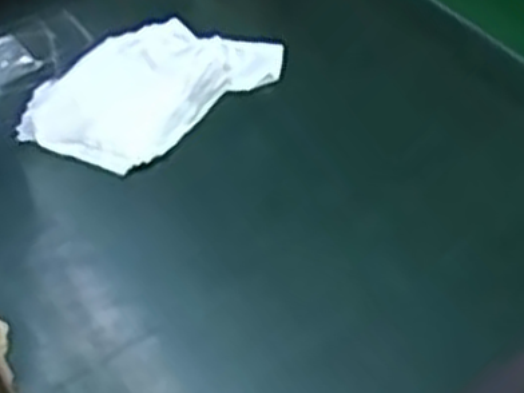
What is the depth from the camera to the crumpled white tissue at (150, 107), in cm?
70.4
